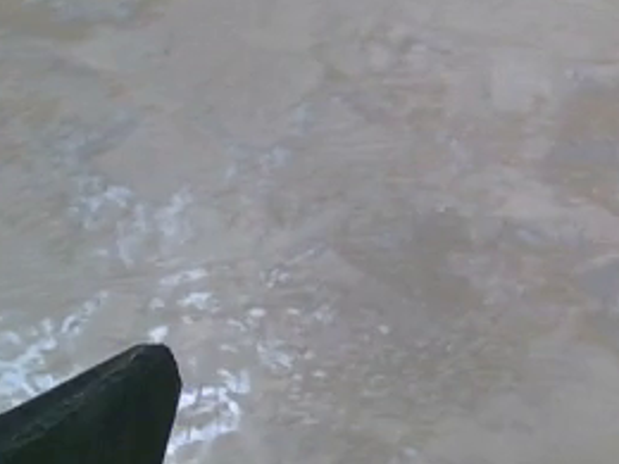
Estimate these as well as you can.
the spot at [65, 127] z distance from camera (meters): 0.26
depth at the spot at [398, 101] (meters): 0.26
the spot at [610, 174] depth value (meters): 0.25
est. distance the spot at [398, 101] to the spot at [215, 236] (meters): 0.06
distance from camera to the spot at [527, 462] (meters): 0.23
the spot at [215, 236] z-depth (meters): 0.25
